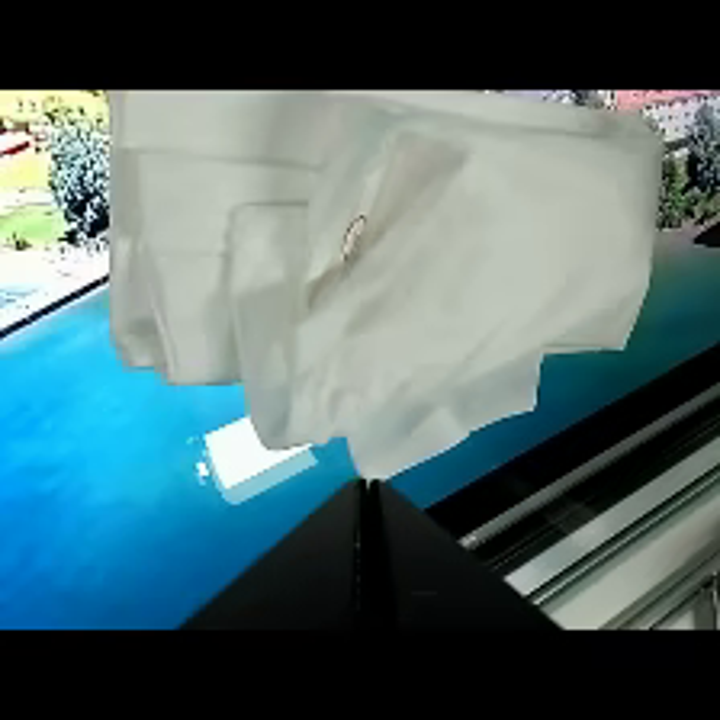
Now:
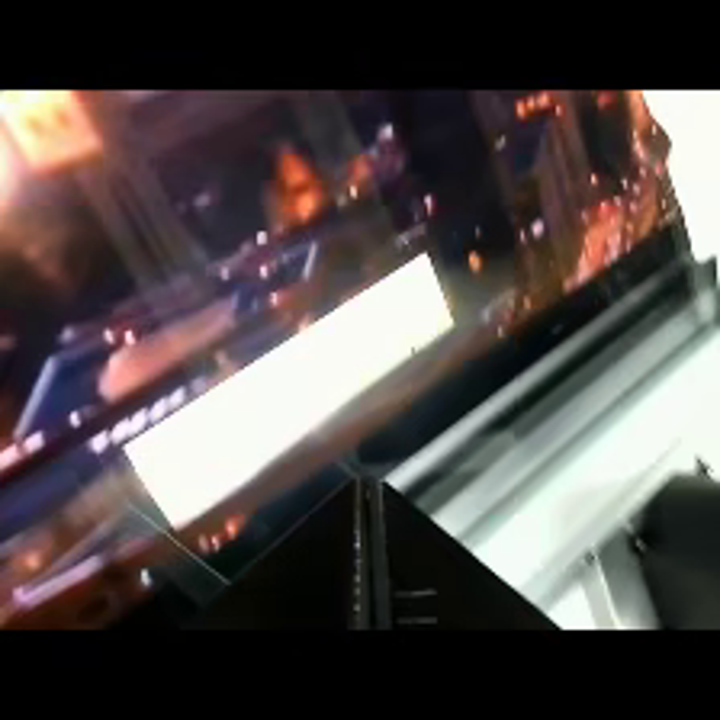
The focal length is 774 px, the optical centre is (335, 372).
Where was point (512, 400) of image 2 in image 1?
[665, 427]
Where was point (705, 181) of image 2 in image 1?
out of view
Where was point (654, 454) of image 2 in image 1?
out of view
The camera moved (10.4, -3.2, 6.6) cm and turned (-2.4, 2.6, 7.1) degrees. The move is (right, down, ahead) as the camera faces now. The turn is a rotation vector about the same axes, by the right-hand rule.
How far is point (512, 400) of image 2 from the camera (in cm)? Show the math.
Same point in image 1: (665, 427)
Lens distortion: small
Corrected for the turn = (665, 427) rotated by (2.4, -2.6, -7.1) degrees = (626, 356)
Disparity in x = 626 - 512 = 114 px
Pixels from centre = 626 - 335 = 291 px
Depth = (focal length × move right - pixels from centre × move ahead) / disparity = (774 × 10.4 - 291 × 6.6) / 114 = (8049.6 - 1920.6) / 114 = 6129 / 114 = 53.8 cm
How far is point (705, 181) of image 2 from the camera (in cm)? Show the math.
Same point in image 1: out of view, so can't triangulate
Estimated depth ≈ 64.6 cm
